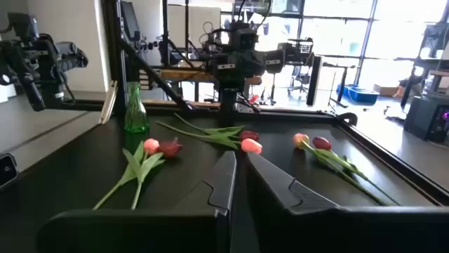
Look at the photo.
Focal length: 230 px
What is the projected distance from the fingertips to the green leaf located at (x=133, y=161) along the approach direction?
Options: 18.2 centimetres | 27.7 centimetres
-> 27.7 centimetres
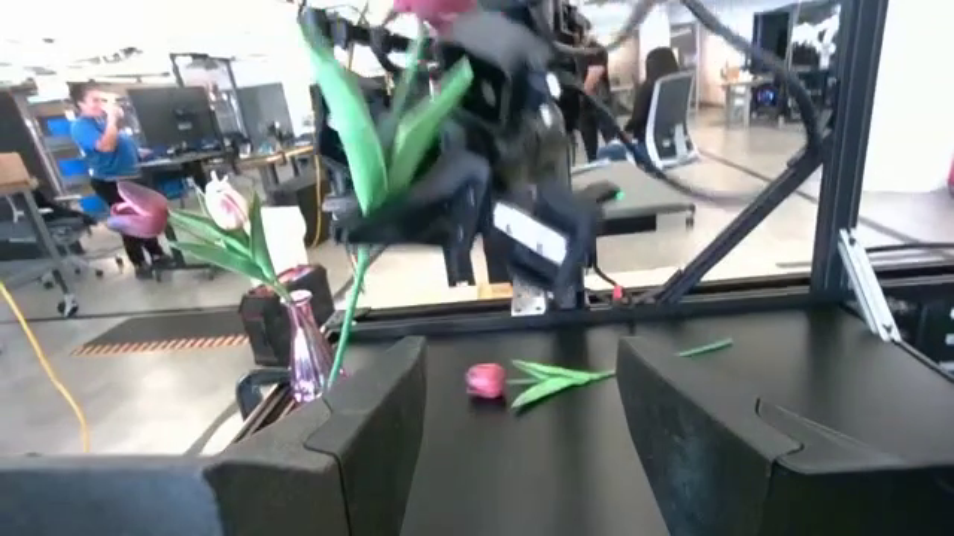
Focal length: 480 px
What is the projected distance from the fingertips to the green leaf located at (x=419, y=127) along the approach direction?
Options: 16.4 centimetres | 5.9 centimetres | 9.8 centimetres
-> 16.4 centimetres
